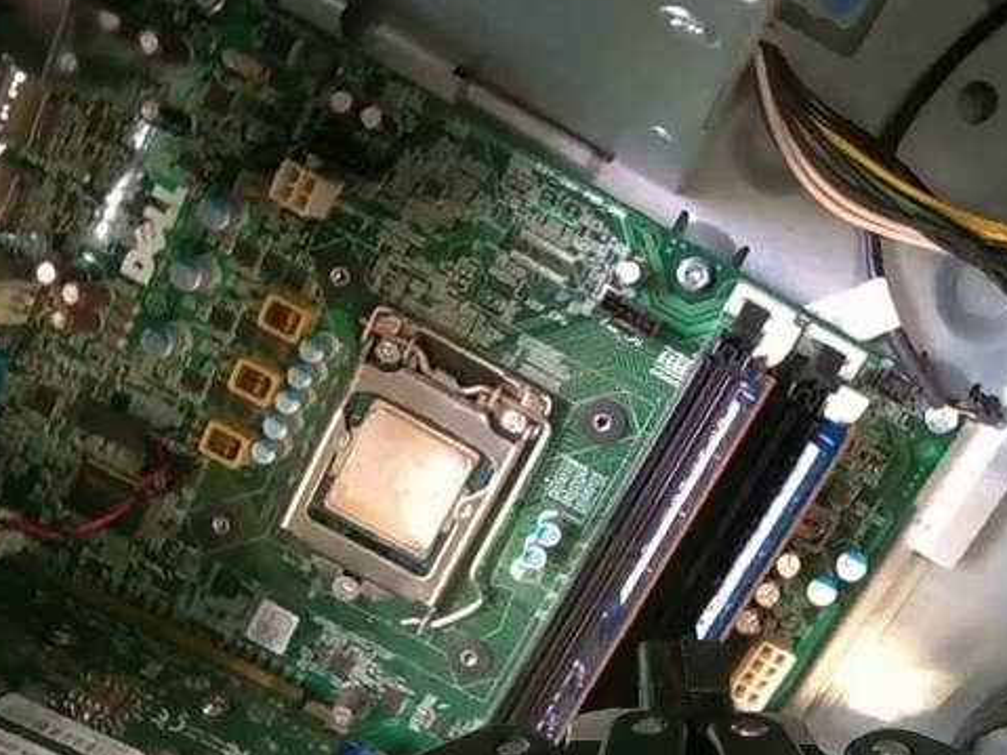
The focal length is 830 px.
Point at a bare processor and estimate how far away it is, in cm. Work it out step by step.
Position in the image: (396, 482)
Edge pixels: (338, 450), (450, 509)
Apparent span = √((450 − 338)² + (509 − 450)²) = 127 px
Real span ≈ 3.2 cm
Distance = focal length × real span / apparent span = 830 × 3.2 / 127 = 20.9 cm
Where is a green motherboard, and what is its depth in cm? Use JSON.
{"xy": [194, 352], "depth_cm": 21.3}
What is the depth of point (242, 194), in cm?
19.9
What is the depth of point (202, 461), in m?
0.219
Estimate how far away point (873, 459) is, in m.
0.213
